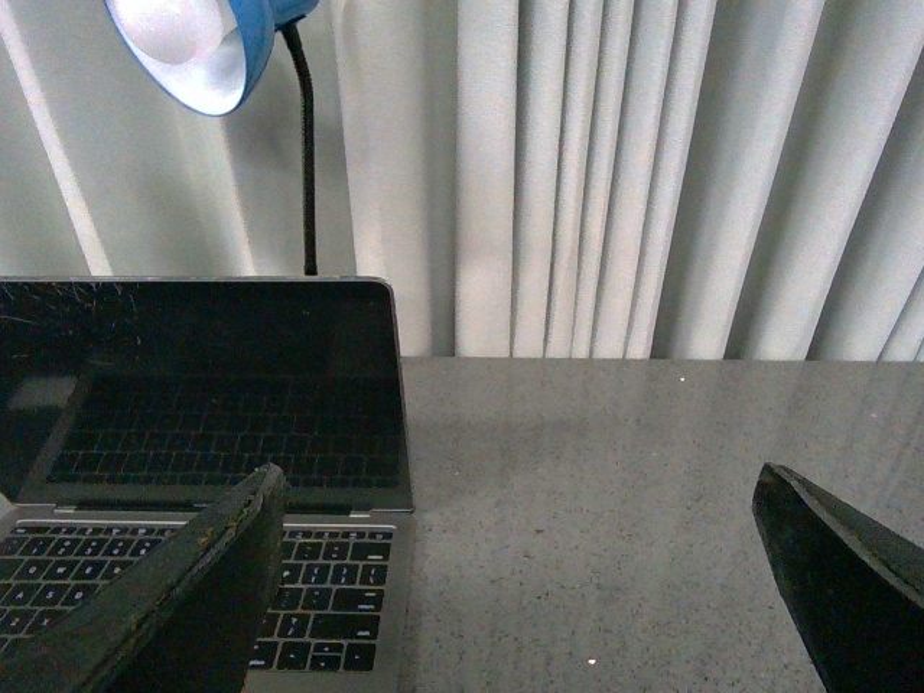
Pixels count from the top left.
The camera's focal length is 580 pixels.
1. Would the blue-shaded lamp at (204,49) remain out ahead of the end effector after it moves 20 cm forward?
yep
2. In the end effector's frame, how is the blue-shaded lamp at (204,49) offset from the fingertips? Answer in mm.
left 165 mm, up 56 mm, forward 313 mm
